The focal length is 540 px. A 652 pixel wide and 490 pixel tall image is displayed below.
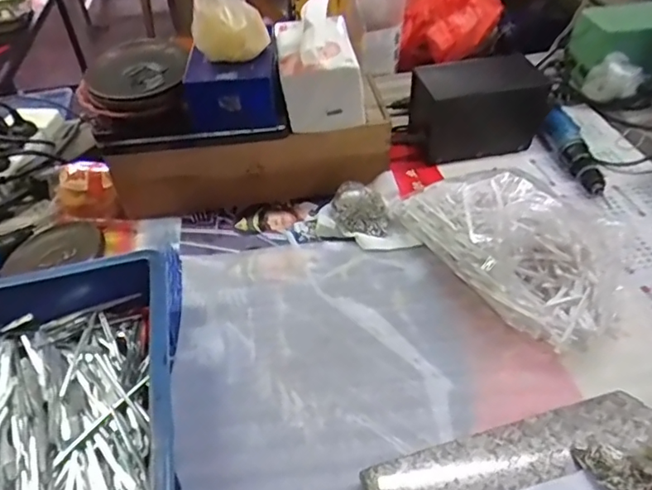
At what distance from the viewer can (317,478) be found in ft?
1.402

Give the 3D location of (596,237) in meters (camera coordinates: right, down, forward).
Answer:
(0.266, -0.007, 0.531)

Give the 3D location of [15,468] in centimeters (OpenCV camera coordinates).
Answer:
(-23.8, 17.1, 41.3)

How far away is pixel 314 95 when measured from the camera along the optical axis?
0.601 metres

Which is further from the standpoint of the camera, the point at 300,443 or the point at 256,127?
the point at 256,127

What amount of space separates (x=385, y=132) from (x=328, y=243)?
150mm

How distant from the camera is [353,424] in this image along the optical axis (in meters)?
0.464

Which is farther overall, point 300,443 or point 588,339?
point 588,339

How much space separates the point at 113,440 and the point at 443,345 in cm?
30.2

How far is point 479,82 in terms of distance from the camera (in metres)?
0.744

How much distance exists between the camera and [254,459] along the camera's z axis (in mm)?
440

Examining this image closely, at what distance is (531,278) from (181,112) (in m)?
0.413

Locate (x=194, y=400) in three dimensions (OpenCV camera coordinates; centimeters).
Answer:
(-11.7, 13.8, 48.1)

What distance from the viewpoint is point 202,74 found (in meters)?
0.570

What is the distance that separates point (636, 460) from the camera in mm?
378

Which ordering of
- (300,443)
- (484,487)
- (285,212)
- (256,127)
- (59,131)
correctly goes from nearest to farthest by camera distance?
(484,487), (300,443), (256,127), (285,212), (59,131)

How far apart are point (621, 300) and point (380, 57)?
2.043ft

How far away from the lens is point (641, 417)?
1.381 feet

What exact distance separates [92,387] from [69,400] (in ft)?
0.065

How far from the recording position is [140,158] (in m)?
0.651

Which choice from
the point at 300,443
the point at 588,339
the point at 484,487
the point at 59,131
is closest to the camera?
the point at 484,487

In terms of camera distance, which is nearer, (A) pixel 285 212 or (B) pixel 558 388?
(B) pixel 558 388

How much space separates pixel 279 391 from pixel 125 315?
0.605 ft
